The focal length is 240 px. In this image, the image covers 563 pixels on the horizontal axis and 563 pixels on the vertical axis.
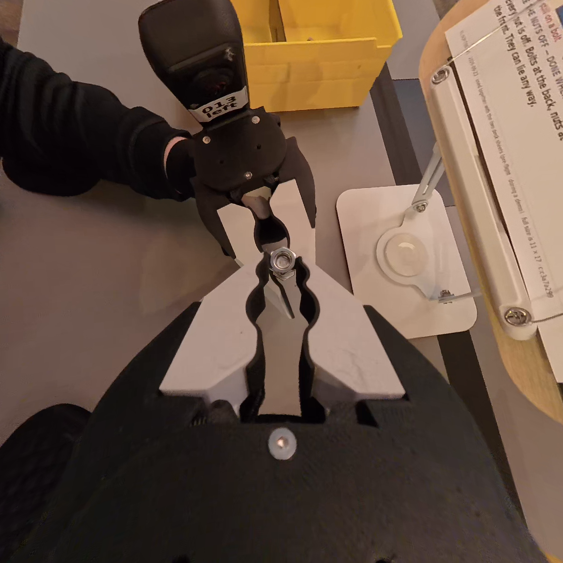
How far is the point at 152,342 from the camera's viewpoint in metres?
0.077

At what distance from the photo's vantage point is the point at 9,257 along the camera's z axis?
12.09 inches

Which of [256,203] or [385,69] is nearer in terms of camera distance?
[256,203]

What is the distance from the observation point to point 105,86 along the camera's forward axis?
1.248 feet

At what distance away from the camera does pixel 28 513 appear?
0.232 metres

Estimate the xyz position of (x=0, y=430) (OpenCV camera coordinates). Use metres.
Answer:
(-0.313, 0.165, 0.263)

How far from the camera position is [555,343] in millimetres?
142

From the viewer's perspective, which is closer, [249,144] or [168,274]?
[249,144]

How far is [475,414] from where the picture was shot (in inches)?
11.77

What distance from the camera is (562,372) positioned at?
0.453ft

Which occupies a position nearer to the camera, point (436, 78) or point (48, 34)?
point (436, 78)

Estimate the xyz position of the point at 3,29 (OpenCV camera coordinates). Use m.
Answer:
(-1.367, -1.239, 1.163)

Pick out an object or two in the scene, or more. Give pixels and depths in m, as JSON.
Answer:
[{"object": "nut", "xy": [282, 261], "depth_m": 0.147}, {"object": "sheet", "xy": [502, 152], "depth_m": 0.168}]

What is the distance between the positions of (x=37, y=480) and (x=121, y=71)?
0.566 m

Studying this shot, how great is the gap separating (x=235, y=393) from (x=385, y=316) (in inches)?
11.52

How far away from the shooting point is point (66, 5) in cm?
41.7

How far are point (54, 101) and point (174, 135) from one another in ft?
0.446

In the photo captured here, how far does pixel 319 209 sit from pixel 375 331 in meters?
0.299
